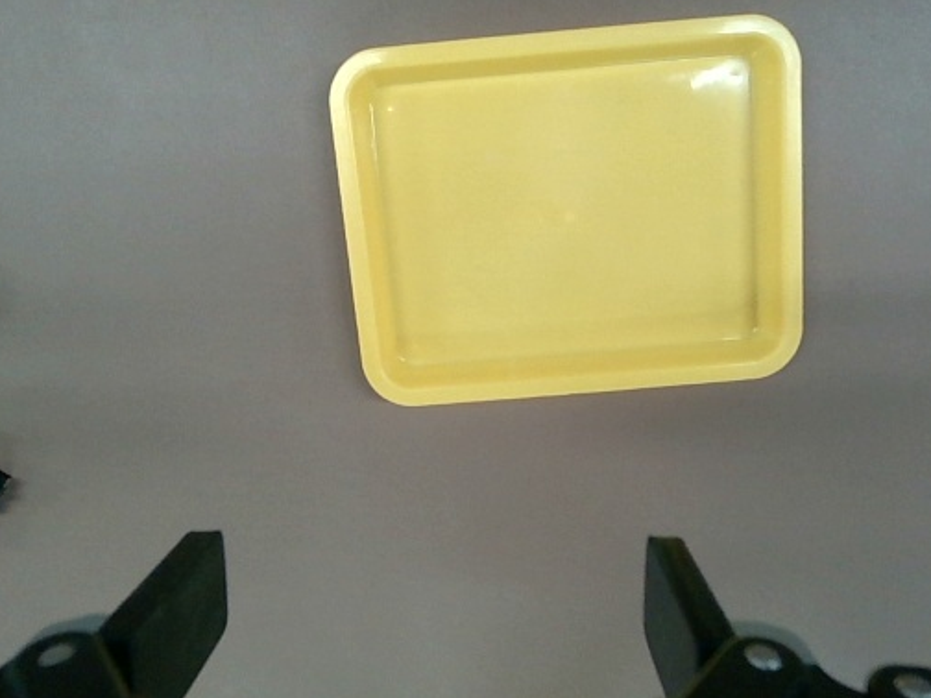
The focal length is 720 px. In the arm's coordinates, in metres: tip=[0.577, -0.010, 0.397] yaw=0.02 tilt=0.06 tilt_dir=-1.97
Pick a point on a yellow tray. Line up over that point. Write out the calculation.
Yellow tray: at (573, 204)
Where the gripper would land: (483, 281)
Gap right in the picture ≈ 0.068 m
Gap up in the picture ≈ 0.060 m
Picture right, in the arm's axes = (cos(yaw), sin(yaw)) = (cos(0.02), sin(0.02)) = (1.000, 0.020)
Picture up, in the arm's axes = (-sin(yaw), cos(yaw)) = (-0.020, 1.000)
Move = gap right × picture right + gap up × picture up = 0.068 × (1.000, 0.020) + 0.060 × (-0.020, 1.000) = (0.067, 0.061) m
Goal = tip + move = (0.577, -0.010) + (0.067, 0.061) = (0.644, 0.051) m
Distance to move = √(0.067² + 0.061²) = 0.091 m
Lined up already (within 0.02 m)? 0.091 ≥ 0.02, so no
